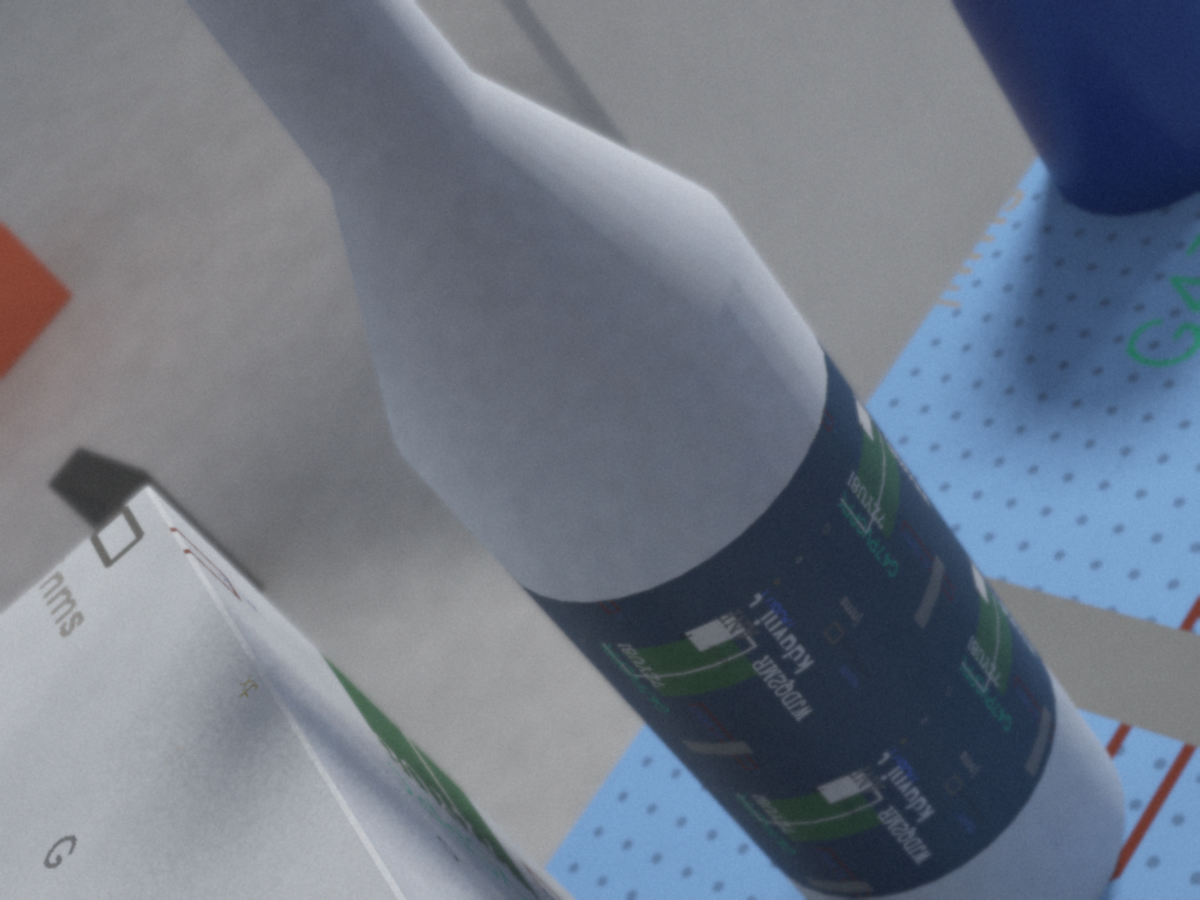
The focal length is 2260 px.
Prompt: Point (x=128, y=515) or point (x=295, y=284), farther from camera?
A) point (x=128, y=515)
B) point (x=295, y=284)
Response: B)

Prompt: Which lies at the greater depth: point (x=876, y=894) or point (x=398, y=62)?
A) point (x=398, y=62)
B) point (x=876, y=894)
Response: B)

Prompt: is point (x=940, y=593) closer than 8.2 in to the camera
A) No
B) Yes
Response: A)

Prompt: Depth-wise, which is further back, point (x=1038, y=618) or point (x=15, y=633)?
A) point (x=15, y=633)
B) point (x=1038, y=618)
Response: B)

